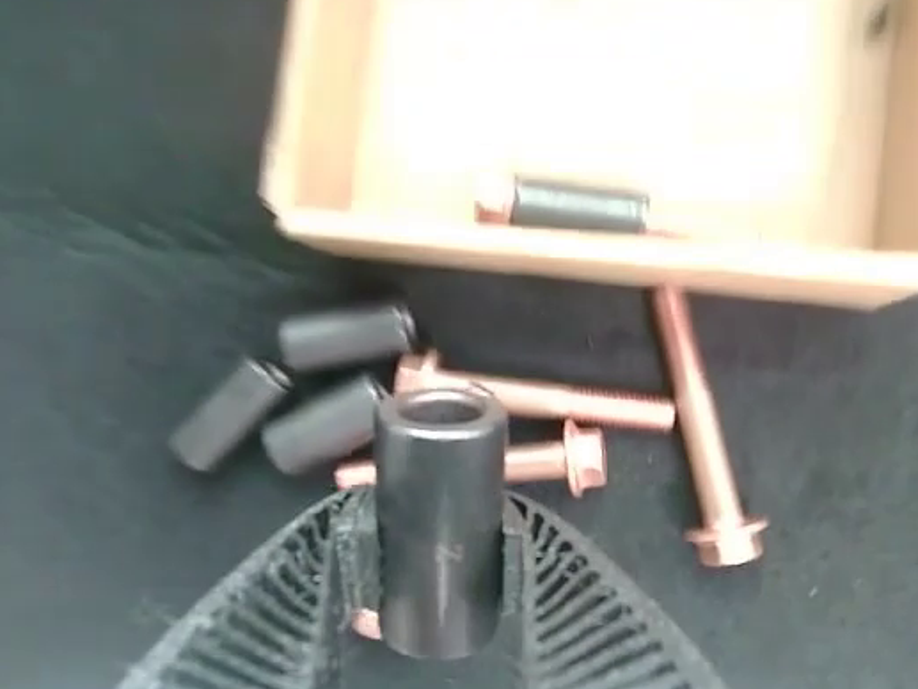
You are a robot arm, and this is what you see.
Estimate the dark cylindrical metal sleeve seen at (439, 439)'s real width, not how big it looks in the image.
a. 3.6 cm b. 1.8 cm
b
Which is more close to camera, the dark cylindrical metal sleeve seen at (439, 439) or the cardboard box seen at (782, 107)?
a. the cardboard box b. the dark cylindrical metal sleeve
b
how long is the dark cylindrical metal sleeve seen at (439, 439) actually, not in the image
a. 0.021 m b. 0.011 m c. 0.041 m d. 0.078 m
c
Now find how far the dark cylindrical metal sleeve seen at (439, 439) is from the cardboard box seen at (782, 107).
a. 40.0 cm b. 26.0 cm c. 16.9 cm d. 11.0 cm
c
